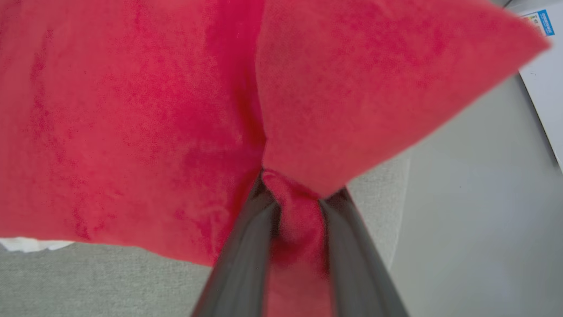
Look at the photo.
### Can you tell how far the surface at (541,0) is from the camera? Tell me briefly.
Somewhere near 53.0 cm.

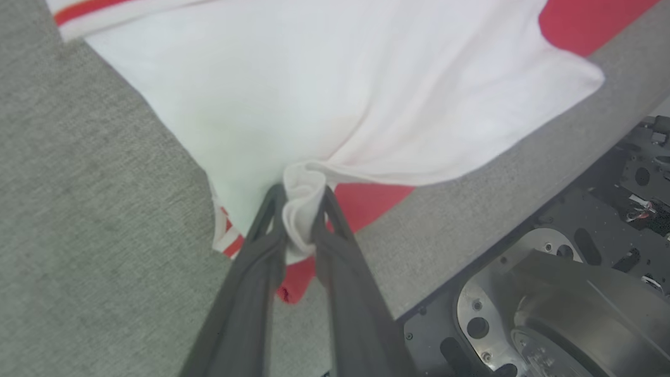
### Can you tell how far the white sleeve at (322,79) is from the camera? Tell me briefly.
Somewhere near 12.6 cm.

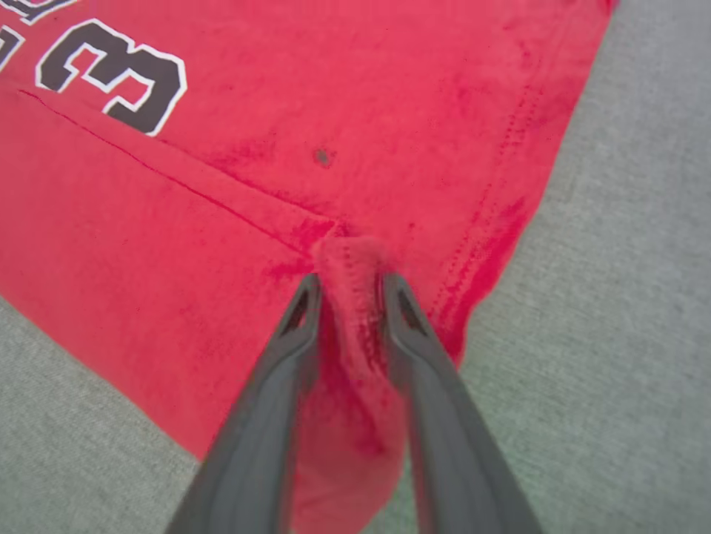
### Can you tell how far the garment at (246,111) is from the camera? Tell me briefly.
Somewhere near 14.6 cm.

